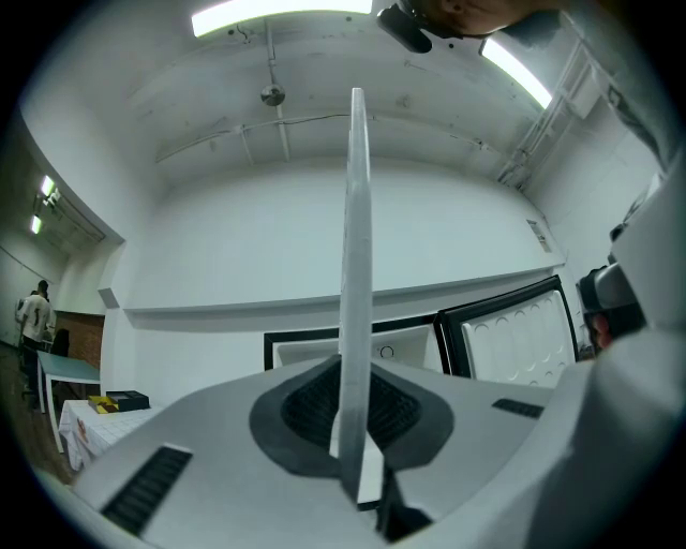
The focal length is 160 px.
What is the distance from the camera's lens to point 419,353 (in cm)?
39.9

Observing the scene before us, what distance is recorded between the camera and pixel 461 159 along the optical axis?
1610 millimetres

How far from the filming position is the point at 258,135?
4.070 feet

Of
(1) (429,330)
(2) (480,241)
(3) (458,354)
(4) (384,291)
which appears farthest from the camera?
(2) (480,241)

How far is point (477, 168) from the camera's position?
1701 mm

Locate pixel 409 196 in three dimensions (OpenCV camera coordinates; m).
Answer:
(0.621, -0.745, 1.372)

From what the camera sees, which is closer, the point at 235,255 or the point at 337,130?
the point at 235,255

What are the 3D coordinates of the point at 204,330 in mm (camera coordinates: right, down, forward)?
(-1013, 399, 931)

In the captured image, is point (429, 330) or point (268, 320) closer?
point (429, 330)

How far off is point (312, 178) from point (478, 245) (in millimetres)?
1670

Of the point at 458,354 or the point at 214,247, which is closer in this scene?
the point at 458,354

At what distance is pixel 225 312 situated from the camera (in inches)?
39.25

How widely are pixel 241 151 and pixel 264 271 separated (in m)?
1.525

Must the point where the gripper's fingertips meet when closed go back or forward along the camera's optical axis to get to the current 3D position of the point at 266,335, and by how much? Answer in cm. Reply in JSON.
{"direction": "forward", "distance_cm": 23.0}

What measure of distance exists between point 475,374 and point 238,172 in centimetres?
237.0

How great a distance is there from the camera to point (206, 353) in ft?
2.812

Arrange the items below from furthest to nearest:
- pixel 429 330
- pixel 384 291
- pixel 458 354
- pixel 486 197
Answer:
pixel 486 197, pixel 384 291, pixel 429 330, pixel 458 354

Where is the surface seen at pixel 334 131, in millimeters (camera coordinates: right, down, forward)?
(-92, -1516, 1364)

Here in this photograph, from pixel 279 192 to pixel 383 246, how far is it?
1.046 meters

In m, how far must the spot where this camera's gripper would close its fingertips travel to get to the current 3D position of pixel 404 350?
0.474

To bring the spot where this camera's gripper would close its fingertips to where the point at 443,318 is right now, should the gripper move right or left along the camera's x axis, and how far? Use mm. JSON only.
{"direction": "right", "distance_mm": 215}

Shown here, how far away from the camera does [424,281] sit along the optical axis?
3.407ft

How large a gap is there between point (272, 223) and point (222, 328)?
0.867 meters

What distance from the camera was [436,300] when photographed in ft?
3.520

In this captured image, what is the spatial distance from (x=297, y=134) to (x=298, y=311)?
174.3 centimetres

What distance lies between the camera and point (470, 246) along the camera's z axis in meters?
1.193

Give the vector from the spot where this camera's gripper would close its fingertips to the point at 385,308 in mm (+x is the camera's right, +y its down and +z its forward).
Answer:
(268, 162, 938)
